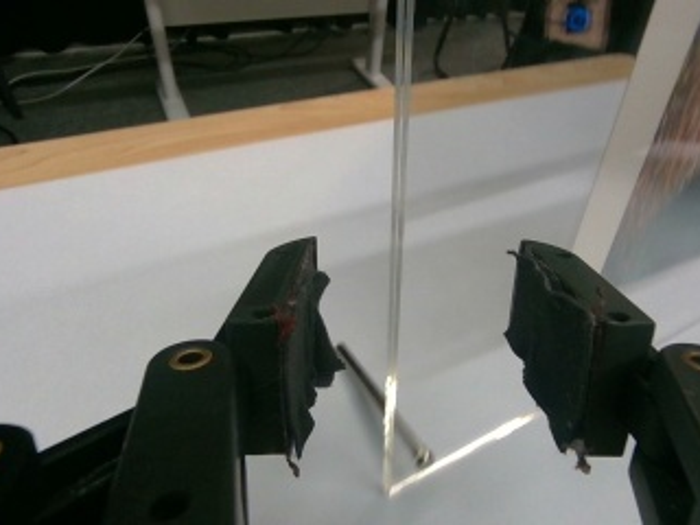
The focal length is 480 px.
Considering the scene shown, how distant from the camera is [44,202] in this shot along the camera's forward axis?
0.942 feet

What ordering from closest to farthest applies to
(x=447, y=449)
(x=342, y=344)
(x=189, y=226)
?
1. (x=447, y=449)
2. (x=342, y=344)
3. (x=189, y=226)

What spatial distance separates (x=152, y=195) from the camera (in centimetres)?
29.9

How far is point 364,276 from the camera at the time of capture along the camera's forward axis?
263 mm

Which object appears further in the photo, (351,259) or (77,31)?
(77,31)

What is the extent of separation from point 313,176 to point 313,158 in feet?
0.07

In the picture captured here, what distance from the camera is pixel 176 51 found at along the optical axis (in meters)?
1.89

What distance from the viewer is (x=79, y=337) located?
0.732 ft

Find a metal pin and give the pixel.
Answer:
(383, 403)

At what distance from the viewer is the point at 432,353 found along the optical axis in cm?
23.0

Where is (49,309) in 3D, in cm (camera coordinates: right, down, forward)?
(-14.4, 2.3, 23.3)

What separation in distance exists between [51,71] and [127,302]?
1.87 metres

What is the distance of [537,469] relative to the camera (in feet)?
0.63

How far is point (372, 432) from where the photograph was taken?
199 mm

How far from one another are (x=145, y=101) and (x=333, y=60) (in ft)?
2.56

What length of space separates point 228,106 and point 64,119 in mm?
501

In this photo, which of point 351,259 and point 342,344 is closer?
point 342,344

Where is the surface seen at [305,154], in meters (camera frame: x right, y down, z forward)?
(-0.032, -0.078, 0.343)
